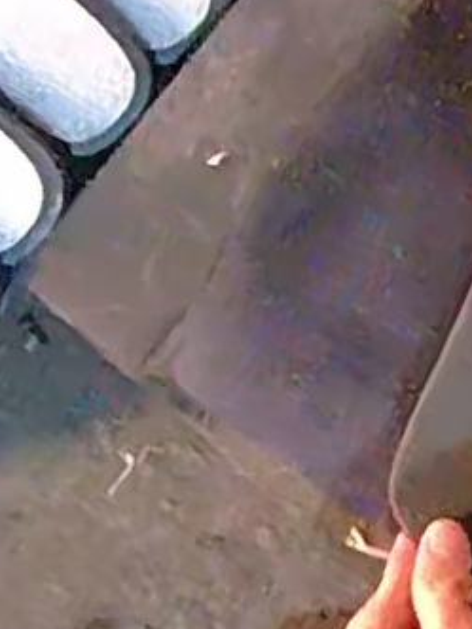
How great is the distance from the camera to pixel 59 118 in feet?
1.757

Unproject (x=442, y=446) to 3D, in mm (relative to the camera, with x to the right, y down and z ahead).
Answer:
(91, 58, 497)

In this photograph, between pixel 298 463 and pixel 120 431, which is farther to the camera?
pixel 120 431

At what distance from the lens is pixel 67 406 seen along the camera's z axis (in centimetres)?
55.5

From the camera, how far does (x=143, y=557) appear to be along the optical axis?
55.7 cm

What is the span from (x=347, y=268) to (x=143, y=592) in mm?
184

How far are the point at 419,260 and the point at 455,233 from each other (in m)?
0.020

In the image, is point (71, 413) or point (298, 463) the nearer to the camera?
point (298, 463)

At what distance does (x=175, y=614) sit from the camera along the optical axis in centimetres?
55.3

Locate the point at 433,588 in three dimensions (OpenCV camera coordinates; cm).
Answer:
(7.4, 10.1, 42.6)

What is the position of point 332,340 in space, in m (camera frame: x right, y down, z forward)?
(0.044, 0.011, 0.514)

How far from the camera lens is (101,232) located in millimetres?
534

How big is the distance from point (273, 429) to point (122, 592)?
117 millimetres

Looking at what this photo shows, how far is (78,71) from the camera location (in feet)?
1.759

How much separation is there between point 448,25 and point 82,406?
251mm

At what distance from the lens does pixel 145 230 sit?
0.531 m

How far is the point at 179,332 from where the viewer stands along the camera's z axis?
1.693 ft

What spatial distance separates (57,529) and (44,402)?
0.061 meters

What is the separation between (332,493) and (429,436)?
0.161ft

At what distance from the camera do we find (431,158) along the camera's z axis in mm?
509
